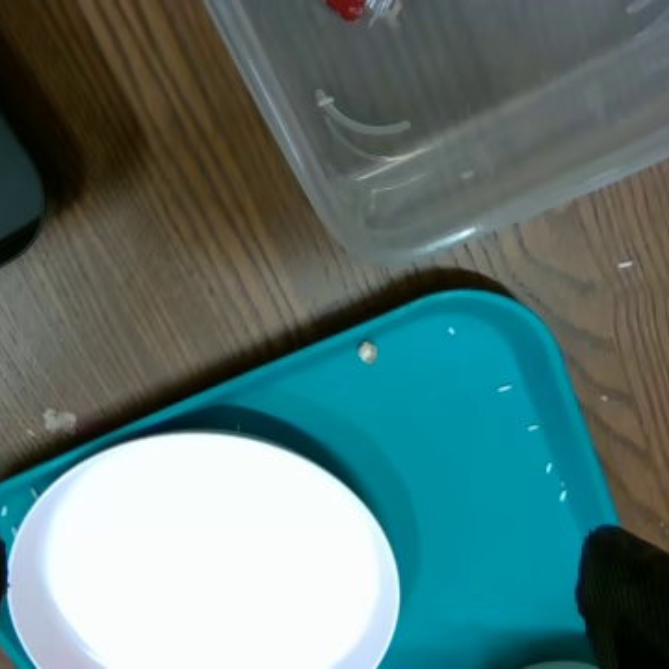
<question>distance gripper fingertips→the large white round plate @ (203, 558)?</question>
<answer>22.3 cm</answer>
